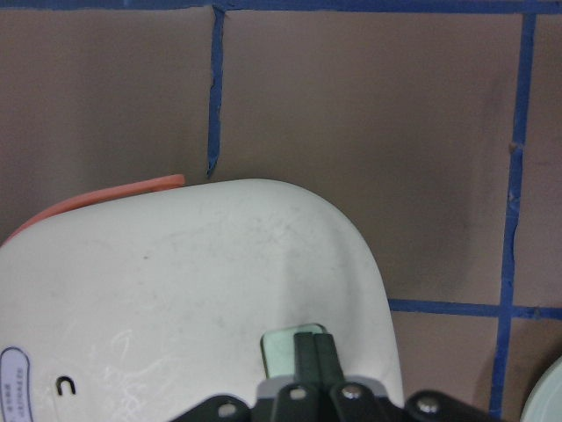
pixel <219, 214> z-depth = 15.6 cm
pixel <245, 340> depth value = 15.4 cm
pixel <315, 382> or pixel <399, 170> in front = pixel <315, 382>
range to pixel <329, 57> = 32.6 cm
sensor-to-pixel <176, 291> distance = 15.5 cm
